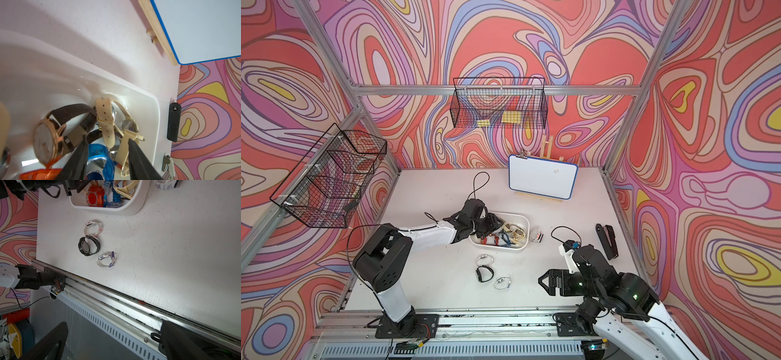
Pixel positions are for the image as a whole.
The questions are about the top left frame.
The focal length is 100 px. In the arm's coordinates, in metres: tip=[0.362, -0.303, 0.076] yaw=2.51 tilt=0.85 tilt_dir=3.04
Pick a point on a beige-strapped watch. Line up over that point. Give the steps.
Beige-strapped watch: pixel (104, 119)
Spot straight below the gripper: (78, 127)
Error right in the image ≈ 0.005 m
Error up in the image ≈ 0.021 m
Image right, in the arm's axes = (cos(yaw), sin(yaw)) = (cos(2.51), sin(2.51)) = (-0.807, 0.590)
Image up, in the arm's axes = (-sin(yaw), cos(yaw)) = (-0.590, -0.807)
Move = error right × image right + error up × image up = 0.005 × (-0.807, 0.590) + 0.021 × (-0.590, -0.807) = (-0.016, -0.014) m
Target = tip + move = (0.362, -0.303) + (-0.016, -0.014) = (0.346, -0.317) m
Length of the move = √((-0.016)² + (-0.014)²) = 0.021 m
Lined up before moving (within 0.02 m)? 0.021 ≥ 0.02, so no
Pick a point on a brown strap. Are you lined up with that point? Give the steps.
Brown strap: pixel (71, 111)
Spot straight below the gripper: (78, 127)
Error right in the image ≈ -0.019 m
Error up in the image ≈ 0.027 m
Image right, in the arm's axes = (cos(yaw), sin(yaw)) = (cos(2.51), sin(2.51)) = (-0.807, 0.590)
Image up, in the arm's axes = (-sin(yaw), cos(yaw)) = (-0.590, -0.807)
Move = error right × image right + error up × image up = -0.019 × (-0.807, 0.590) + 0.027 × (-0.590, -0.807) = (-0.001, -0.033) m
Target = tip + move = (0.362, -0.303) + (-0.001, -0.033) = (0.361, -0.336) m
Length of the move = √((-0.001)² + (-0.033)²) = 0.033 m
Lined up (within 0.02 m)? 0.033 ≥ 0.02, so no
